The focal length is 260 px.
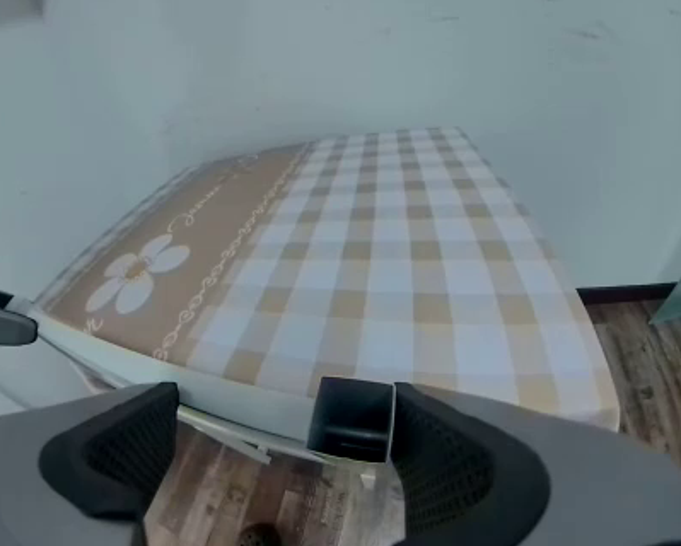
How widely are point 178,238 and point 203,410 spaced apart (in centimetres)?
35.7

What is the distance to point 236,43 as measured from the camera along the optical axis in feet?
1.593

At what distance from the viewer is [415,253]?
263mm

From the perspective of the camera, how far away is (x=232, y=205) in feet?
1.323

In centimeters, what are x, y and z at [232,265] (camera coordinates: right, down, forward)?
(-12.6, -0.8, 28.6)

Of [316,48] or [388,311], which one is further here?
[316,48]

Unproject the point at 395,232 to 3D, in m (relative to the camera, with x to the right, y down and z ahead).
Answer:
(0.062, -0.044, 0.290)

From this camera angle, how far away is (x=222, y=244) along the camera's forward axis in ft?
1.054

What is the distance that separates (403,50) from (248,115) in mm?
438

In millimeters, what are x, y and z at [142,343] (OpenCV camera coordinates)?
(-198, 77, 212)

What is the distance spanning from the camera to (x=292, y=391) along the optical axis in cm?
17.6

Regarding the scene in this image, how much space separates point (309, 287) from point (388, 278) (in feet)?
0.243

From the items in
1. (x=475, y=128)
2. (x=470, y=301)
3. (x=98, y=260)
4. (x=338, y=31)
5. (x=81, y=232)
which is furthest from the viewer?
(x=81, y=232)

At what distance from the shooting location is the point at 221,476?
68.2 centimetres

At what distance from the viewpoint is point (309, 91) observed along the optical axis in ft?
1.878

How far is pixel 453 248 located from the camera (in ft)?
0.855

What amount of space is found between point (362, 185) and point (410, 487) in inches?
14.73

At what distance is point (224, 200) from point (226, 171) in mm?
184

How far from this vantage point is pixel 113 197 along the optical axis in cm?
78.5

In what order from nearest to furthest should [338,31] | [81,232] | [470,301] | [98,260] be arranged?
[470,301], [98,260], [338,31], [81,232]

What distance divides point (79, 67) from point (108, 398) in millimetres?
1205

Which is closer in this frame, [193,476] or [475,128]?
[475,128]

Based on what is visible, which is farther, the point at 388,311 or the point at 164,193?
the point at 164,193
